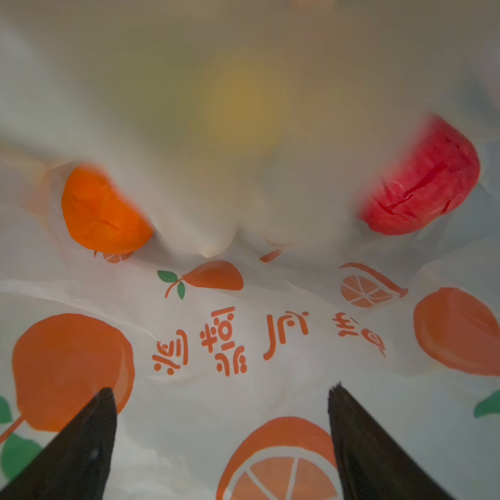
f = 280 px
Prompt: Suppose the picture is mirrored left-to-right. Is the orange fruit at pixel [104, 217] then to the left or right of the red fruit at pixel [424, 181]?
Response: right

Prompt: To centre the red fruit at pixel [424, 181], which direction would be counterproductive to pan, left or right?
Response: left

